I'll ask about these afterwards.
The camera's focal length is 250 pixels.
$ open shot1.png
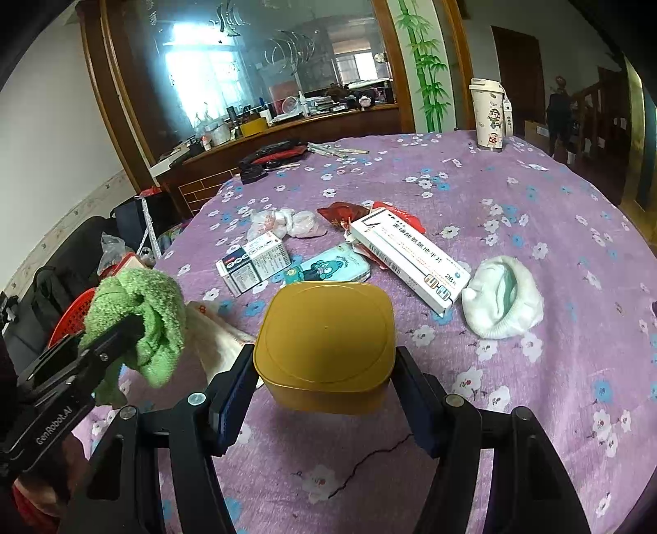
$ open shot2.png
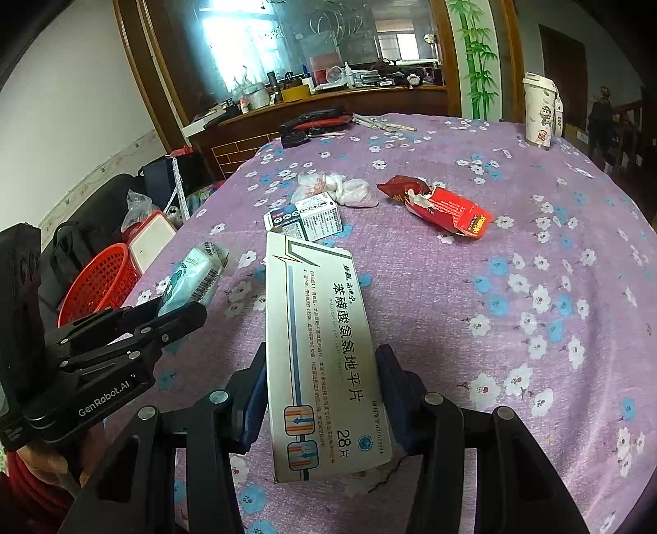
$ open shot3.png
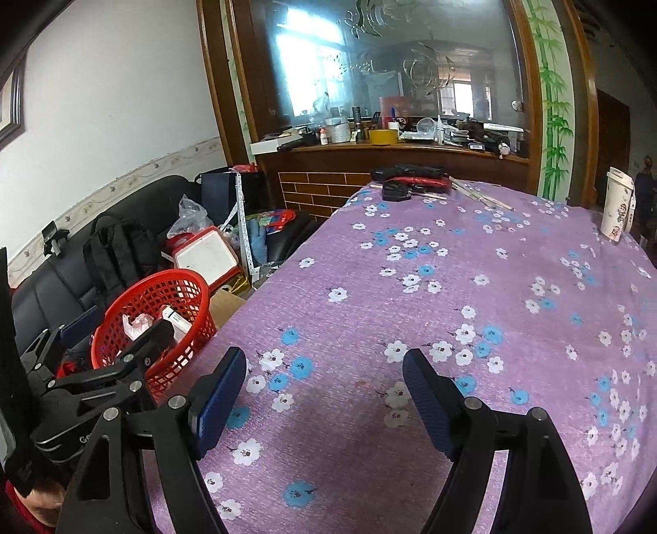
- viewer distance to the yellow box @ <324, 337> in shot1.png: 11 centimetres.
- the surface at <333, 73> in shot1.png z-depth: 74 centimetres.
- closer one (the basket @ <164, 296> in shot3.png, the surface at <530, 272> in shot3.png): The surface at <530, 272> in shot3.png.
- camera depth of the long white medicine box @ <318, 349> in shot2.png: 10 centimetres.
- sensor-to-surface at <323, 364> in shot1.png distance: 10 centimetres.
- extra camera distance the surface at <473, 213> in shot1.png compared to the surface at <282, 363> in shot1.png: 18 centimetres.
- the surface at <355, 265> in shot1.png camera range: 23 centimetres.
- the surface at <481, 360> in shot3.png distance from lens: 20 centimetres.
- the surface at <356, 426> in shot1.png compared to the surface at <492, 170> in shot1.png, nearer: The surface at <356, 426> in shot1.png.
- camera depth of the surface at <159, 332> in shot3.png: 14 centimetres.
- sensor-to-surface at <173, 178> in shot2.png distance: 97 centimetres.
